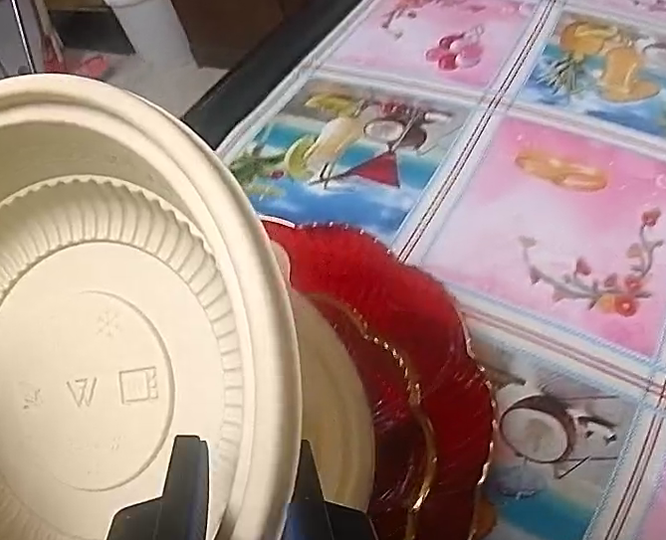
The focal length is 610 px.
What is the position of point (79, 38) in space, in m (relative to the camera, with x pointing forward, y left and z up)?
(2.181, 0.985, 0.947)

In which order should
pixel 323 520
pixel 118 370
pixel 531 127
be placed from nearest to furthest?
pixel 323 520, pixel 118 370, pixel 531 127

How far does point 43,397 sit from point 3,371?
17 millimetres

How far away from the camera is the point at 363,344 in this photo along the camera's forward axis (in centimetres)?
25.2

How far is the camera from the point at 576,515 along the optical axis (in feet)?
0.715

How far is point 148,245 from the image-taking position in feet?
0.492

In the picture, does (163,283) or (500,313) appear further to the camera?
(500,313)

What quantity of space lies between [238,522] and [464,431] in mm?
133

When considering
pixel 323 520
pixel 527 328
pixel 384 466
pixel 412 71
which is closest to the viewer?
pixel 323 520

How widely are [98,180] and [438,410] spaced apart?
0.476ft

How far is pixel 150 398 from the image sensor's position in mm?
145

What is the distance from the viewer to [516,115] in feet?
1.200

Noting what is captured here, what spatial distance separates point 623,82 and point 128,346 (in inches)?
14.35

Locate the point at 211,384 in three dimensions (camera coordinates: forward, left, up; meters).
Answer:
(0.139, 0.028, -0.027)

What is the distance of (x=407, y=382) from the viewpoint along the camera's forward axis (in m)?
0.235

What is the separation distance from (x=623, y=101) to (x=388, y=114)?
0.517 ft

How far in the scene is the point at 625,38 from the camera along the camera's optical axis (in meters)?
0.400

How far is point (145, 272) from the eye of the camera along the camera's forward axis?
0.494 ft

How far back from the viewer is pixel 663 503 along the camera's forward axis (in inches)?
8.33

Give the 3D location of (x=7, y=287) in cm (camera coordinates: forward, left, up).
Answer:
(15.9, 9.3, -0.5)

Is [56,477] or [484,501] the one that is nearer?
[56,477]

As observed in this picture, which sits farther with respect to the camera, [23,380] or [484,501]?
[484,501]

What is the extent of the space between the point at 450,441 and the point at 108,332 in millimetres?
127
